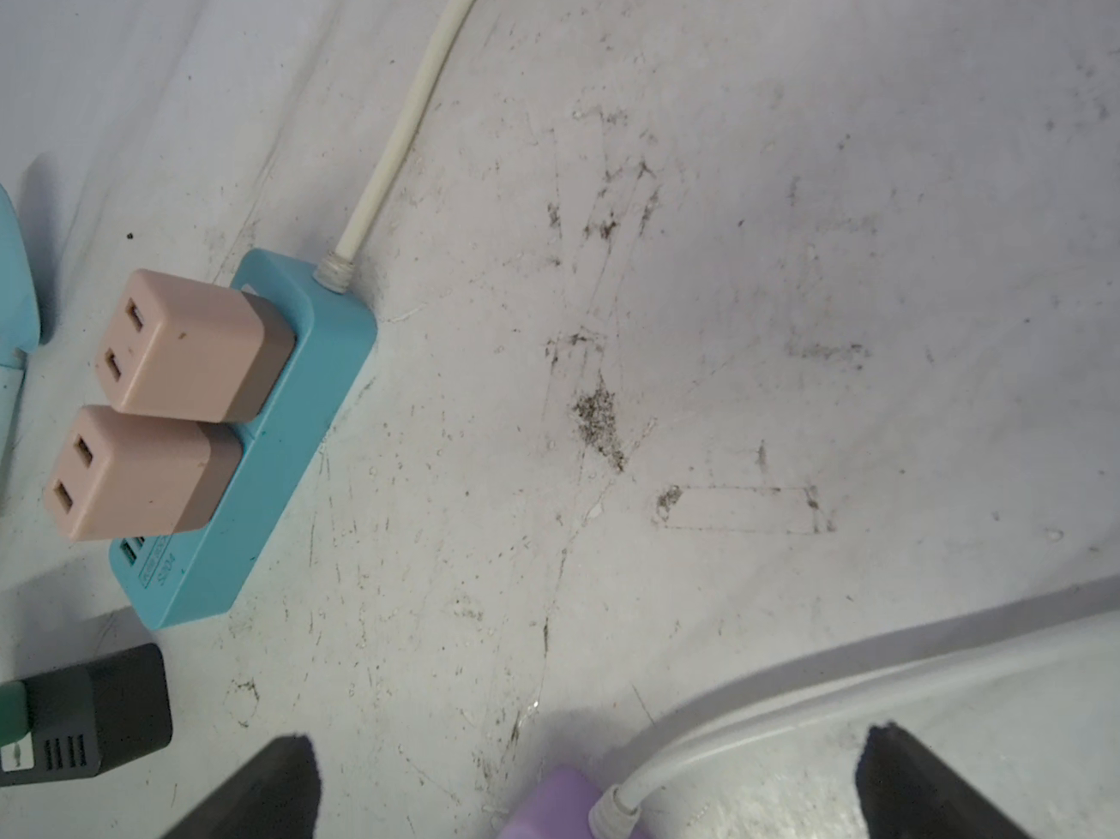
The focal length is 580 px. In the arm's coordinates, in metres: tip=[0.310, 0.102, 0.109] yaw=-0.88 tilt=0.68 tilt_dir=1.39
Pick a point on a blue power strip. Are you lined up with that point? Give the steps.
Blue power strip: at (183, 573)
Spot straight below the gripper: (717, 616)
Error right in the image ≈ -0.212 m
Error up in the image ≈ 0.001 m
Image right, in the arm's axes = (cos(yaw), sin(yaw)) = (cos(-0.88), sin(-0.88)) = (0.637, -0.771)
Image up, in the arm's axes = (-sin(yaw), cos(yaw)) = (0.771, 0.637)
Move = error right × image right + error up × image up = -0.212 × (0.637, -0.771) + 0.001 × (0.771, 0.637) = (-0.134, 0.164) m
Target = tip + move = (0.310, 0.102) + (-0.134, 0.164) = (0.176, 0.266) m
Length of the move = √((-0.134)² + 0.164²) = 0.212 m
Lined up (within 0.02 m)? 0.212 ≥ 0.02, so no
